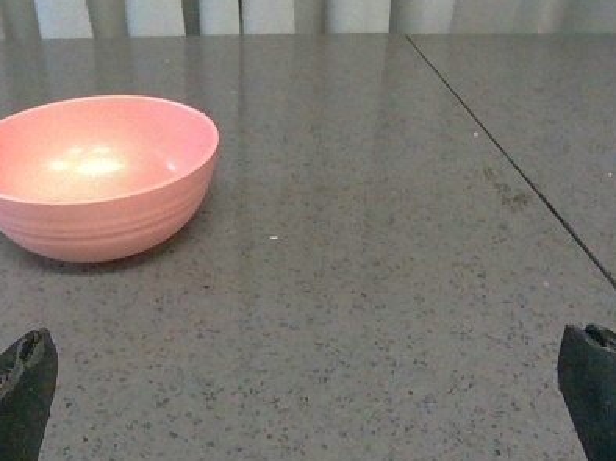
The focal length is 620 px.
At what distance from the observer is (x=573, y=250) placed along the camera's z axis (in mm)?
355

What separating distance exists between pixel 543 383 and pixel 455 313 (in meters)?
0.050

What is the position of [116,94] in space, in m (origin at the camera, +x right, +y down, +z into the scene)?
(-0.172, -0.123, 0.542)

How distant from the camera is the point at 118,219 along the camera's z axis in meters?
0.279

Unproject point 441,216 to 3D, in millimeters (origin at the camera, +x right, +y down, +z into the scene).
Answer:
(78, -9, 378)

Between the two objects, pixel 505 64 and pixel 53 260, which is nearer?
pixel 53 260

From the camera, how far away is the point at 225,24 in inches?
27.82

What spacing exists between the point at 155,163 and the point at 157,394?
17.8 centimetres

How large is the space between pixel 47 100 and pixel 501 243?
392 millimetres

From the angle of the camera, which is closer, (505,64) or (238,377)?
(238,377)

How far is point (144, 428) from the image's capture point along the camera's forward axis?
0.762 ft

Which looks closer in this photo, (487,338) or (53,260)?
(487,338)

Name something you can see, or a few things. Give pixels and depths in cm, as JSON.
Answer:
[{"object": "bowl", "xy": [91, 177], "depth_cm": 37.7}]

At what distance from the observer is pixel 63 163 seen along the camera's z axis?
1.216 feet

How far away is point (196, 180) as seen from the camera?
0.989 feet

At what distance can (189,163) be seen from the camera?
361 mm

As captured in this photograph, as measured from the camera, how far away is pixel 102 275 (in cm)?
31.0

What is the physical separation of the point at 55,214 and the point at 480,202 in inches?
9.95
